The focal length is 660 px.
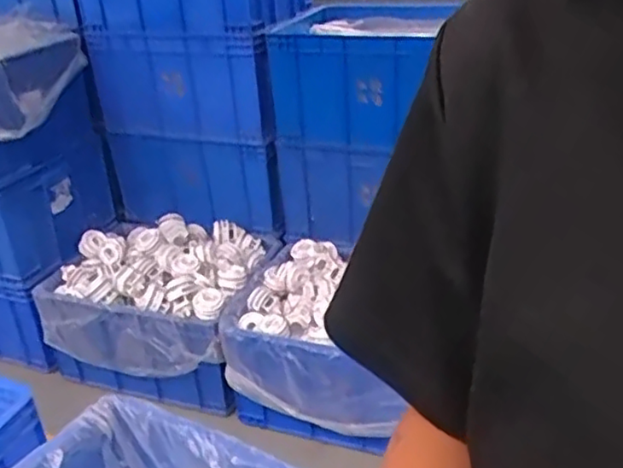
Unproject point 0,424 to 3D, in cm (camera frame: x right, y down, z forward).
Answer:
(-40.2, 24.5, 84.7)

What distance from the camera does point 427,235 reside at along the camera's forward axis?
1.029 ft

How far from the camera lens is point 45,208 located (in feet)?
5.90

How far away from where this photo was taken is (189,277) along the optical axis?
1601 millimetres

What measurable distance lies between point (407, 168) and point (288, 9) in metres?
1.44

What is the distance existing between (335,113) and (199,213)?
0.51 meters

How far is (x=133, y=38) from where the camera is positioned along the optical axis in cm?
170.6

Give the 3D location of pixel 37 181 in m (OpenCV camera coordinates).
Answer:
(-0.730, -0.140, 1.748)

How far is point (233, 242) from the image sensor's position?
1.76m

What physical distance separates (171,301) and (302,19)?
2.589 ft

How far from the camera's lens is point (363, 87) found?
166.2 cm

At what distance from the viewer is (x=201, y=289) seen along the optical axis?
1538 millimetres

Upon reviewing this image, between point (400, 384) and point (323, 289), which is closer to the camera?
point (400, 384)

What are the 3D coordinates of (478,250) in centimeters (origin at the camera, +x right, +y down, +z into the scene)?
(7.1, 0.7, 28.1)

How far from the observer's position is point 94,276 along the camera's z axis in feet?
5.61

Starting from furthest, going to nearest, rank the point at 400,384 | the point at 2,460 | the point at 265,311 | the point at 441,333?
the point at 265,311 > the point at 2,460 > the point at 400,384 > the point at 441,333

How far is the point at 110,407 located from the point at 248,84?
38.63 inches

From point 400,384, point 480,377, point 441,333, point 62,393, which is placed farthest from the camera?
point 62,393

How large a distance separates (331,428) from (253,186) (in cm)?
70.5

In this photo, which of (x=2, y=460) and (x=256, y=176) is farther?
(x=256, y=176)

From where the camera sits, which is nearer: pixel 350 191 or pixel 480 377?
pixel 480 377

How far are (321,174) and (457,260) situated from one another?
55.97 inches

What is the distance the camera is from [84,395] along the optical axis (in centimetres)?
173.9
